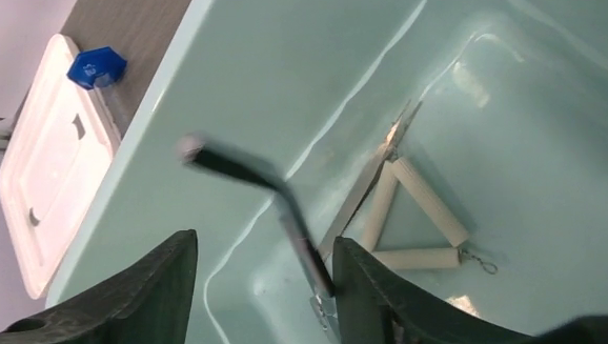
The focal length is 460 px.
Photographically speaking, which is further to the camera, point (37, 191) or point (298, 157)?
point (37, 191)

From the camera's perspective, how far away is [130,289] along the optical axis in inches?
3.63

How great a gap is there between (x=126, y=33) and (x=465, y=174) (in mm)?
369

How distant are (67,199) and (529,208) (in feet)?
1.628

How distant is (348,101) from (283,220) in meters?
0.086

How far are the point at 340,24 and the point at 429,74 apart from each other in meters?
0.075

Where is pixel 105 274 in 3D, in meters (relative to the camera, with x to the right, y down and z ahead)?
(-0.109, 0.056, 0.239)

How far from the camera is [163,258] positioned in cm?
11.6

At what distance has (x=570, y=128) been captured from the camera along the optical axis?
21.6 cm

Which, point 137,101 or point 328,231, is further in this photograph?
point 137,101

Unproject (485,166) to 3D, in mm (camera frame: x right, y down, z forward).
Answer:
(92, -2, 238)

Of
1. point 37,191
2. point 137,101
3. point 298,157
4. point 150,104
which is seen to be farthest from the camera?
point 37,191

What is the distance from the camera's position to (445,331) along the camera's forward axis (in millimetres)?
74

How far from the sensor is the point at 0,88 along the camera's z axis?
24.81 inches

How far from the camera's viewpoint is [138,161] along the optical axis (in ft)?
0.631

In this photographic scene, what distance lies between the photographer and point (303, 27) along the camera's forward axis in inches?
7.48

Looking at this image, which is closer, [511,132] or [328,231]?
[511,132]

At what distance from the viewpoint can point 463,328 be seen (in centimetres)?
7.6

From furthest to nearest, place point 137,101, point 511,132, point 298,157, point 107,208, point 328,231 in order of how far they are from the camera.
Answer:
1. point 137,101
2. point 328,231
3. point 298,157
4. point 511,132
5. point 107,208

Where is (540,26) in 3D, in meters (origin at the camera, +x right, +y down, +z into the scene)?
(0.100, -0.061, 0.203)

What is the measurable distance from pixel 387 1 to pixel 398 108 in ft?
0.234

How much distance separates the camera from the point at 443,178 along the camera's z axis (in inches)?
9.85

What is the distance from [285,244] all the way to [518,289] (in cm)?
14.6
